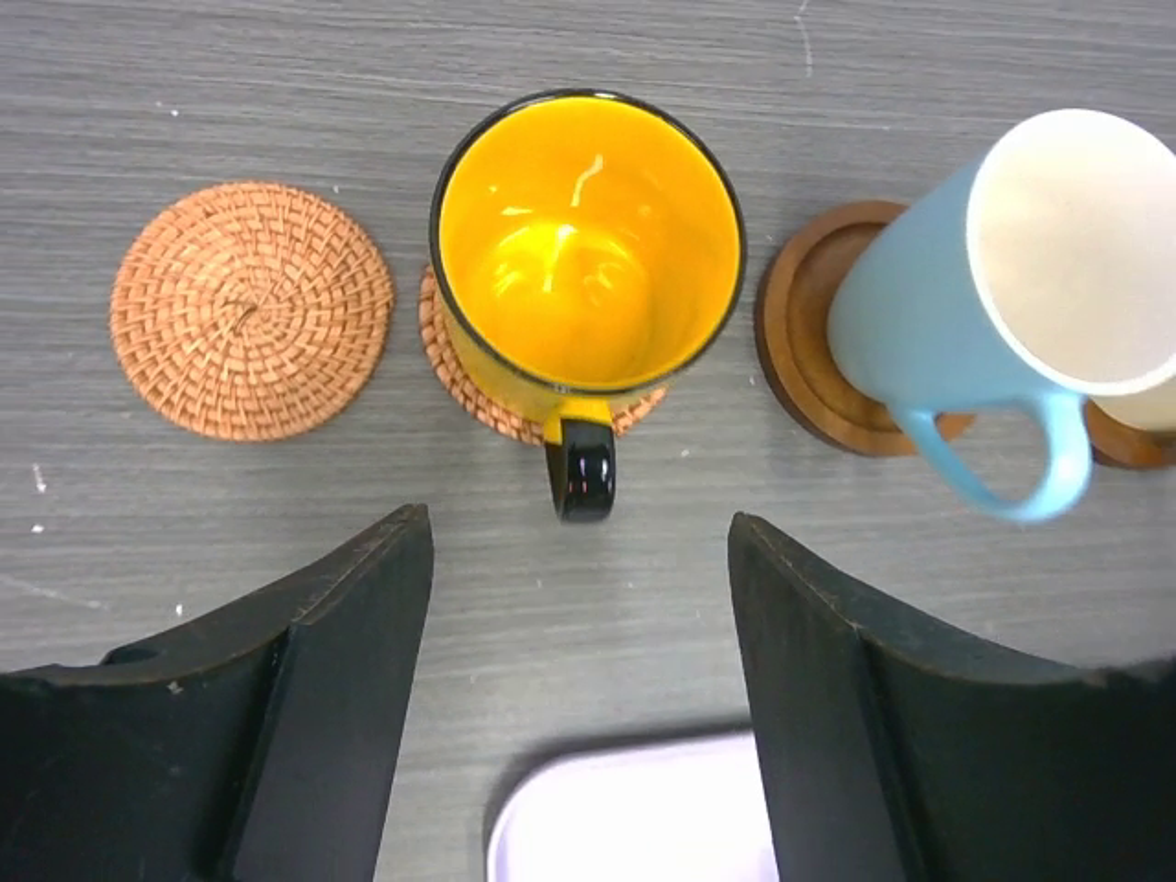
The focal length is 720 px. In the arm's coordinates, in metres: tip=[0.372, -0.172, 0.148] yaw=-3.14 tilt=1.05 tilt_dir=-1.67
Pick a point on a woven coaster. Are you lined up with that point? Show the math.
Woven coaster: pixel (250, 302)
Spot straight below the gripper: (519, 540)
Offset right in the image ≈ -0.103 m
Offset up in the image ≈ 0.084 m
Image right, in the arm's axes = (cos(yaw), sin(yaw)) = (cos(-3.14), sin(-3.14)) = (-1.000, -0.002)
Image up, in the arm's axes = (-sin(yaw), cos(yaw)) = (0.002, -1.000)
Move = offset right × image right + offset up × image up = -0.103 × (-1.000, -0.002) + 0.084 × (0.002, -1.000) = (0.103, -0.084) m
New position = tip + move = (0.372, -0.172) + (0.103, -0.084) = (0.475, -0.256) m
Distance to move = √(0.103² + (-0.084)²) = 0.133 m
Lined up (within 0.02 m)? 0.133 ≥ 0.02, so no
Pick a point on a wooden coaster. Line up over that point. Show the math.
Wooden coaster: pixel (802, 280)
Spot straight below the gripper: (519, 540)
Offset right in the image ≈ 0.112 m
Offset up in the image ≈ 0.108 m
Image right, in the arm's axes = (cos(yaw), sin(yaw)) = (cos(-3.14), sin(-3.14)) = (-1.000, -0.002)
Image up, in the arm's axes = (-sin(yaw), cos(yaw)) = (0.002, -1.000)
Move = offset right × image right + offset up × image up = 0.112 × (-1.000, -0.002) + 0.108 × (0.002, -1.000) = (-0.112, -0.108) m
New position = tip + move = (0.372, -0.172) + (-0.112, -0.108) = (0.260, -0.280) m
Distance to move = √((-0.112)² + (-0.108)²) = 0.156 m
Lined up already (within 0.02 m)? 0.156 ≥ 0.02, so no
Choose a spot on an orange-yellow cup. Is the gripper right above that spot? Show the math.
Orange-yellow cup: pixel (585, 225)
Spot straight below the gripper: (519, 540)
Offset right in the image ≈ 0.016 m
Offset up in the image ≈ 0.112 m
Image right, in the arm's axes = (cos(yaw), sin(yaw)) = (cos(-3.14), sin(-3.14)) = (-1.000, -0.002)
Image up, in the arm's axes = (-sin(yaw), cos(yaw)) = (0.002, -1.000)
Move = offset right × image right + offset up × image up = 0.016 × (-1.000, -0.002) + 0.112 × (0.002, -1.000) = (-0.016, -0.112) m
New position = tip + move = (0.372, -0.172) + (-0.016, -0.112) = (0.356, -0.284) m
Distance to move = √((-0.016)² + (-0.112)²) = 0.113 m
Lined up (within 0.02 m)? 0.113 ≥ 0.02, so no
